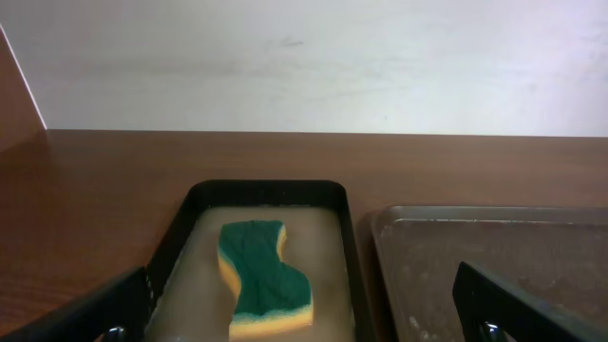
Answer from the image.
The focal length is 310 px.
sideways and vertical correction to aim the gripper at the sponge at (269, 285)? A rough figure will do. Left: 30 millimetres and down: 131 millimetres
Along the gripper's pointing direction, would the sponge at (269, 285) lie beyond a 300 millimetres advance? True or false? False
